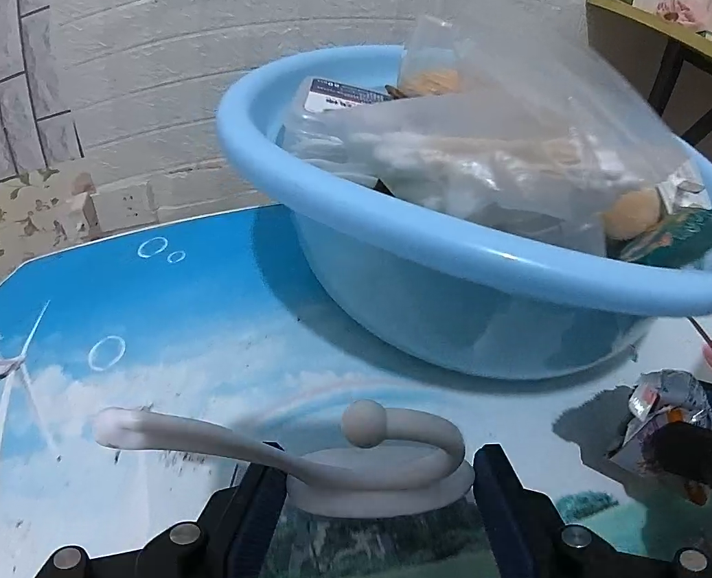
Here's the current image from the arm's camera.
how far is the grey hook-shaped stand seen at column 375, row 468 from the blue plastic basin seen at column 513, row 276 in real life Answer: 2.6 inches
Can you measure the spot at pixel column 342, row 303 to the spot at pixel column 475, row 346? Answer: 2.4 inches
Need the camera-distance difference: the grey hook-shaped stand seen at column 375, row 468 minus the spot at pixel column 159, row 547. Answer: 1.9 inches
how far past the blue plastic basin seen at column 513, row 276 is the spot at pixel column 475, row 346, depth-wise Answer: 2.2 inches
